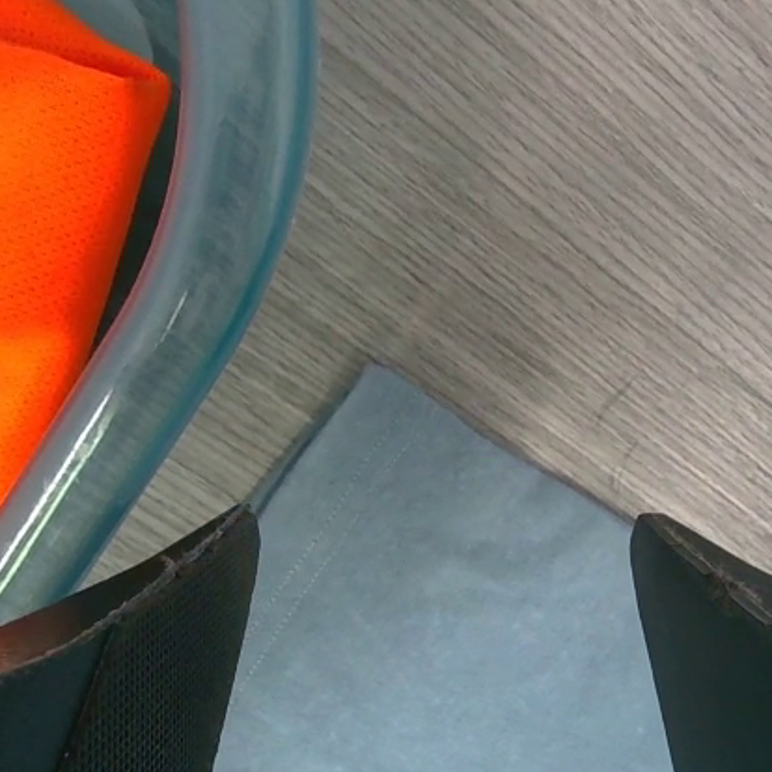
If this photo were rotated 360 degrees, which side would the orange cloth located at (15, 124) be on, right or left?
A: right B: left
B
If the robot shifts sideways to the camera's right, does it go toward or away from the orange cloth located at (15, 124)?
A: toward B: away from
B
